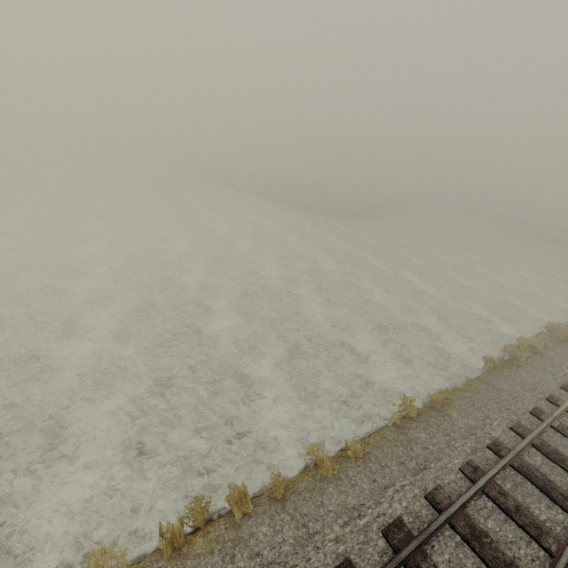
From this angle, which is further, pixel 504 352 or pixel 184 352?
pixel 504 352

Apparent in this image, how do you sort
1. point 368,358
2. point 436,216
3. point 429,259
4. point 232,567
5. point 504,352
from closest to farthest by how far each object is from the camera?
point 232,567 < point 368,358 < point 504,352 < point 429,259 < point 436,216

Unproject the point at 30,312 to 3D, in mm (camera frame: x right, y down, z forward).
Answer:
(-10560, 1202, 11836)

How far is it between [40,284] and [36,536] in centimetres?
1202

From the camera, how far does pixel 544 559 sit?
18.3ft

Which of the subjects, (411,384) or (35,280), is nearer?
(411,384)

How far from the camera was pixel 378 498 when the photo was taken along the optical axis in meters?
6.23

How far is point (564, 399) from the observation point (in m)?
10.1

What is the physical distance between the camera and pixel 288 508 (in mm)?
5855

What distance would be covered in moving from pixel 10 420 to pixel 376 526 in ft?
31.0

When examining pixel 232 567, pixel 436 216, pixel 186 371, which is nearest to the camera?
pixel 232 567

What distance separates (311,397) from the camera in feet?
31.7

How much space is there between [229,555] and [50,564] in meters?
3.37

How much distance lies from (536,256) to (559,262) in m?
2.38

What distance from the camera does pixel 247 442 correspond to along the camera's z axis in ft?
25.8

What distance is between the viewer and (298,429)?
8461mm

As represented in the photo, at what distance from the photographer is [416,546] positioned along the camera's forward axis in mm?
5246

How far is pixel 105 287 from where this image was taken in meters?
14.4

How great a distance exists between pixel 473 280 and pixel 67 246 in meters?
30.4

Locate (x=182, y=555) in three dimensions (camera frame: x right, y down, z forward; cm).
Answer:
(-181, 482, 505)

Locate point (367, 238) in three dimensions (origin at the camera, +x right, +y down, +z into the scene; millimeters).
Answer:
(9367, -5105, 31719)
